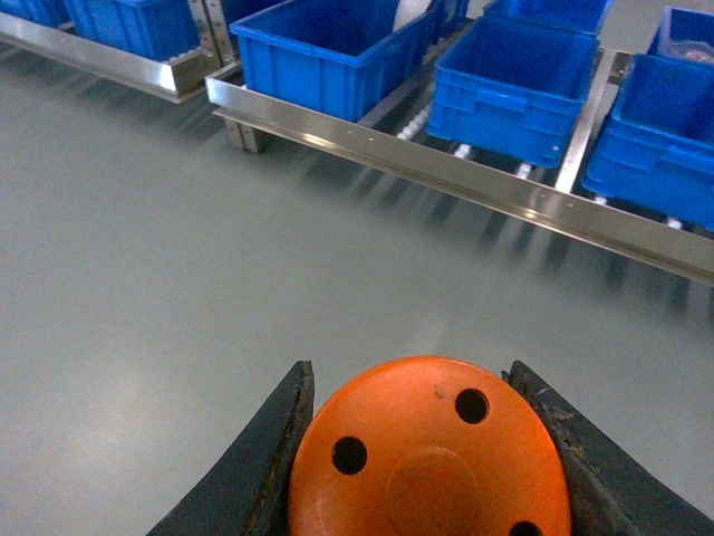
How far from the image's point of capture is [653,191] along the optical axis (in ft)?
2.999

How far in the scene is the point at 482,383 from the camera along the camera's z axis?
0.078 metres

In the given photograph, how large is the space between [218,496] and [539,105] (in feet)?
3.380

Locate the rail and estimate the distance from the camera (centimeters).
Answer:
(548, 201), 95.8 centimeters

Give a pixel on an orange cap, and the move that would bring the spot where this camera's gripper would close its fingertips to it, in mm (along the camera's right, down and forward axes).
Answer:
(430, 451), offset (2, 5, -30)

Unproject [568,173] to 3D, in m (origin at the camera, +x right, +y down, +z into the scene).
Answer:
(0.456, -0.230, 0.986)

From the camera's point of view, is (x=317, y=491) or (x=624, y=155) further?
(x=624, y=155)

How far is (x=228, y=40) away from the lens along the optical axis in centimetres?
124.0

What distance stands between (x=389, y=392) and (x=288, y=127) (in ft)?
3.891

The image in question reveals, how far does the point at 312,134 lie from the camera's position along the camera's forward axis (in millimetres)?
1144

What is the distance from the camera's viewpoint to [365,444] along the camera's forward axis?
72 millimetres

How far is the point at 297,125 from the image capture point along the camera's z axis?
1.148 meters

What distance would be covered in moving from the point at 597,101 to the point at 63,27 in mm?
1627

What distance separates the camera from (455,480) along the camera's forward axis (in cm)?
6.9

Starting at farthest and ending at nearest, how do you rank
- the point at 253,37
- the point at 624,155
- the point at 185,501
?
the point at 253,37 → the point at 624,155 → the point at 185,501

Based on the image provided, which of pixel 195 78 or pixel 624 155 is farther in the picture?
pixel 195 78

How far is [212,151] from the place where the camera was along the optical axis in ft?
5.267

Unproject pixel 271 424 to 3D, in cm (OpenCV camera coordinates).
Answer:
(-1.4, 2.3, 6.8)

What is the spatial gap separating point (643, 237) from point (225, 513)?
1050 millimetres
